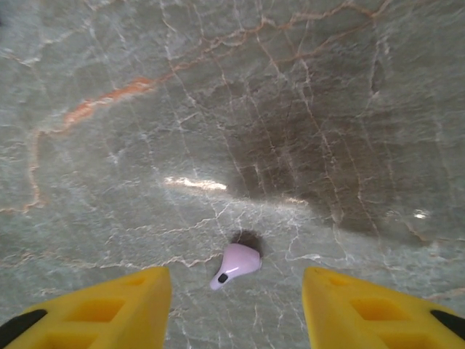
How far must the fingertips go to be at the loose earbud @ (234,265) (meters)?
0.025 meters

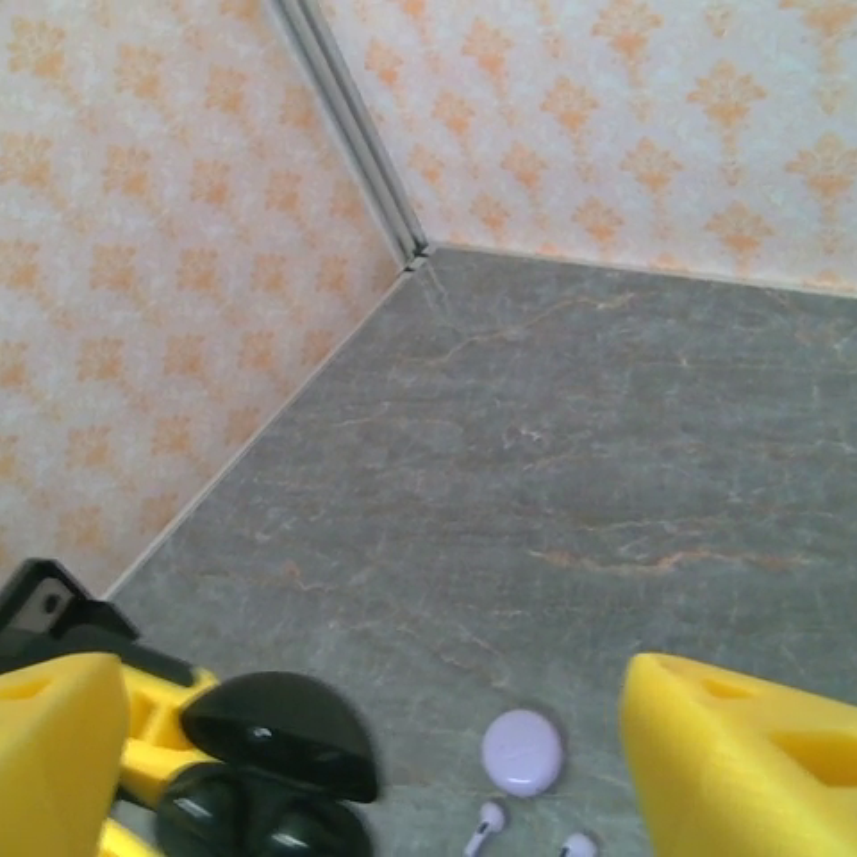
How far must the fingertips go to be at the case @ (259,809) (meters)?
0.068 meters

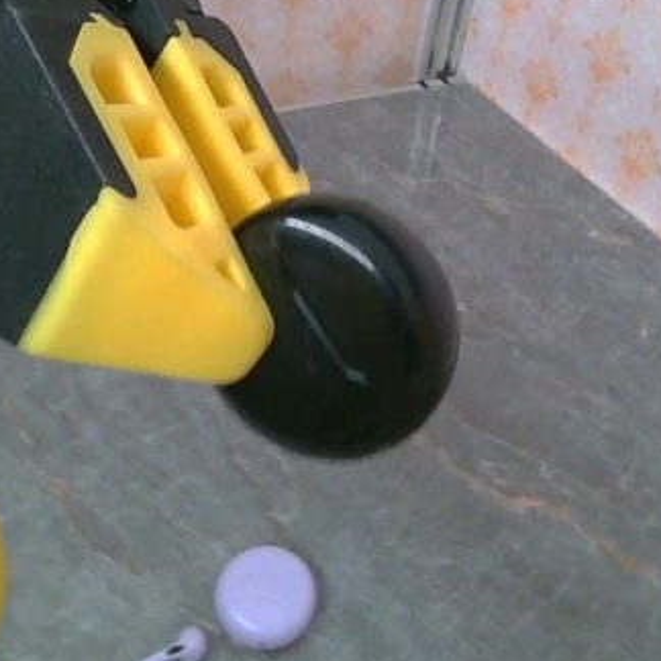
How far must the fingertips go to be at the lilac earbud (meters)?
0.330 meters

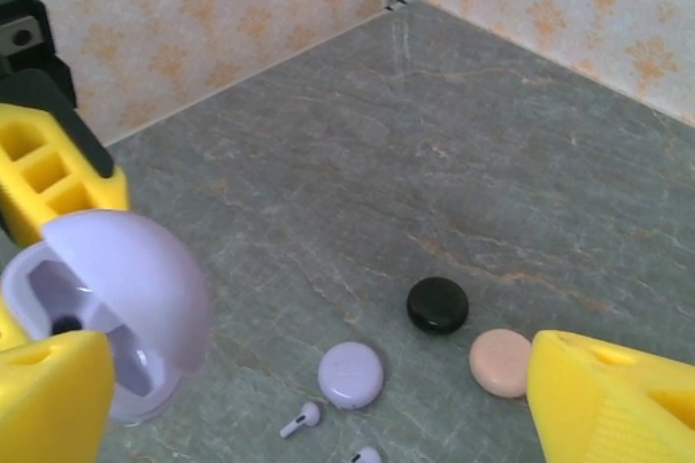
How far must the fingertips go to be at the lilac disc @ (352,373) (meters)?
0.322 meters

